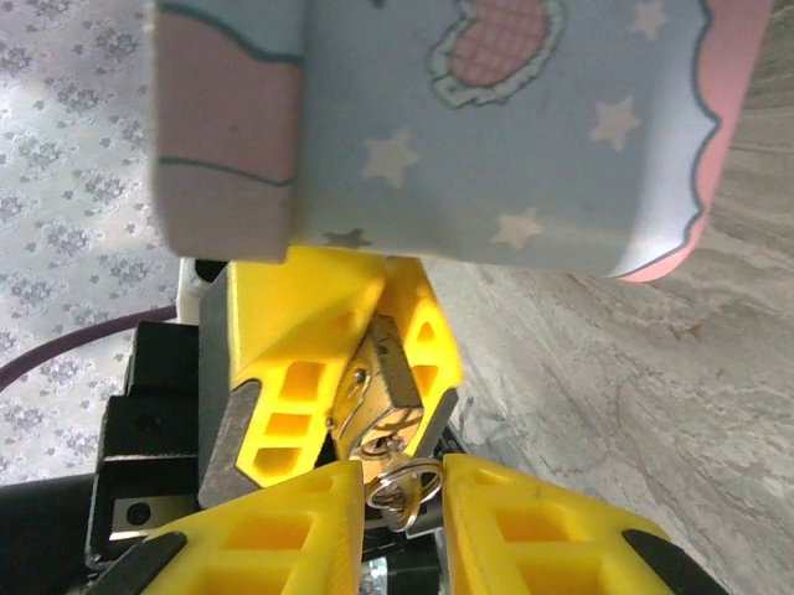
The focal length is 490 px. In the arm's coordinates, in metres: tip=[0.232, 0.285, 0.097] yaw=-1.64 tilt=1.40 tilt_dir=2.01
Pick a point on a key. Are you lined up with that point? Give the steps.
Key: pixel (406, 482)
Spot straight below the gripper: (782, 394)
Gap right in the image ≈ -0.001 m
Gap up in the image ≈ -0.005 m
Image right, in the arm's axes = (cos(yaw), sin(yaw)) = (cos(-1.64), sin(-1.64)) = (-0.069, -0.998)
Image up, in the arm's axes = (-sin(yaw), cos(yaw)) = (0.998, -0.069)
Move = gap right · image right + gap up · image up = -0.001 · (-0.069, -0.998) + (-0.005) · (0.998, -0.069) = (-0.005, 0.001) m
Target = tip + move = (0.232, 0.285) + (-0.005, 0.001) = (0.227, 0.286) m
Distance to move = √((-0.005)² + 0.001²) = 0.005 m
Lined up (within 0.02 m)? 0.005 < 0.02, so yes
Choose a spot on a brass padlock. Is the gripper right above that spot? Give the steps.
Brass padlock: pixel (387, 372)
Spot straight below the gripper: (782, 394)
Gap right in the image ≈ -0.020 m
Gap up in the image ≈ 0.008 m
Image right, in the arm's axes = (cos(yaw), sin(yaw)) = (cos(-1.64), sin(-1.64)) = (-0.069, -0.998)
Image up, in the arm's axes = (-sin(yaw), cos(yaw)) = (0.998, -0.069)
Move = gap right · image right + gap up · image up = -0.020 · (-0.069, -0.998) + 0.008 · (0.998, -0.069) = (0.009, 0.019) m
Target = tip + move = (0.232, 0.285) + (0.009, 0.019) = (0.241, 0.304) m
Distance to move = √(0.009² + 0.019²) = 0.021 m
Lined up (within 0.02 m)? 0.021 ≥ 0.02, so no
